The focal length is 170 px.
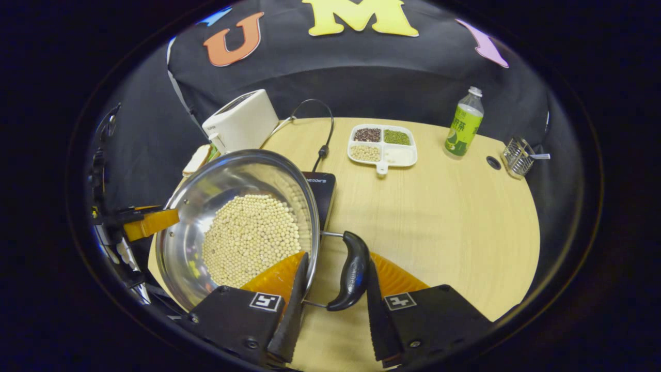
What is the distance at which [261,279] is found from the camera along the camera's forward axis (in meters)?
0.087

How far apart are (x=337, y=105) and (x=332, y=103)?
0.021 meters

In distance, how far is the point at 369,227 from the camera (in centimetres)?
27.0

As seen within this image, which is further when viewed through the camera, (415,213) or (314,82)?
(314,82)

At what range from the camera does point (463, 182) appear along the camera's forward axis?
0.934 feet

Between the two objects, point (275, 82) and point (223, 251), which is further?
point (275, 82)

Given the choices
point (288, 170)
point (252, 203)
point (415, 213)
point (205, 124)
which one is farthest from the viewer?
point (205, 124)

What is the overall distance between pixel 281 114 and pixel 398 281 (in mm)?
722

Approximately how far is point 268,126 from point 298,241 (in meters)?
0.424

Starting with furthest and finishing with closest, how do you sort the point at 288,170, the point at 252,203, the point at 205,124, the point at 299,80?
the point at 299,80 → the point at 205,124 → the point at 252,203 → the point at 288,170

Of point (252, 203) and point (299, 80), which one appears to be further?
point (299, 80)

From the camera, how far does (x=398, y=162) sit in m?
0.332

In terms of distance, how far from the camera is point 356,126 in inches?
16.53

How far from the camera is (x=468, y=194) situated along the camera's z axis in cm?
26.6

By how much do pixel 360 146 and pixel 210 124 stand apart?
0.381 m

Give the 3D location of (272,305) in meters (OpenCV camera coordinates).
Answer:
(-0.029, 0.063, 0.057)

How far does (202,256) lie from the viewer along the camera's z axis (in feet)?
0.618

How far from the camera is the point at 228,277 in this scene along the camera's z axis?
6.60 inches

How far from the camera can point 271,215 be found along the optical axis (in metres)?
0.219

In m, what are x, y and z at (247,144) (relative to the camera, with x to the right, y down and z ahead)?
(-0.223, -0.138, 0.381)

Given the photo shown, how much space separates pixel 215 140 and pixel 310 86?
39.2cm

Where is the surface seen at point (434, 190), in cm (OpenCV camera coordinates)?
(20.9, 0.1, 28.9)

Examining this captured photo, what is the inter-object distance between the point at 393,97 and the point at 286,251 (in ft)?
1.989
